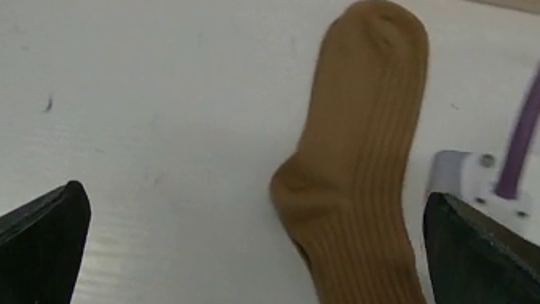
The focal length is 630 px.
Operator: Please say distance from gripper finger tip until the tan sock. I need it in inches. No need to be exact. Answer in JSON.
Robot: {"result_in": 10}
